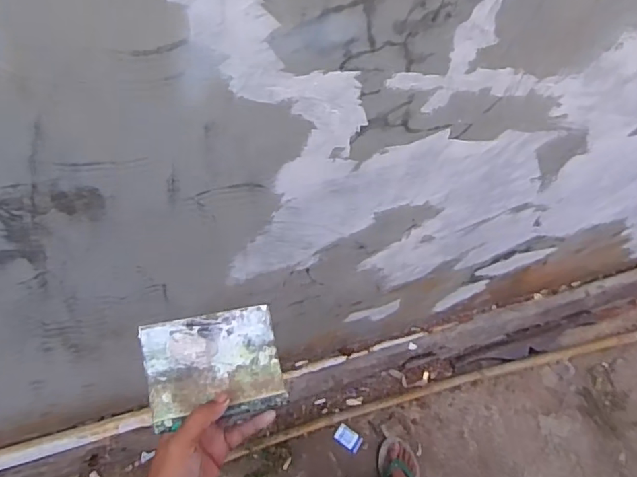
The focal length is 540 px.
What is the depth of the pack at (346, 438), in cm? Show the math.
Edges: (335, 430), (359, 448)
Real span ≈ 7.8 cm
Span in the image = √((359 − 335)² + (448 − 430)²) = 30 px
Distance from the camera = focal length × real span ÷ span in the image = 540 × 7.8 ÷ 30 = 140.4 cm
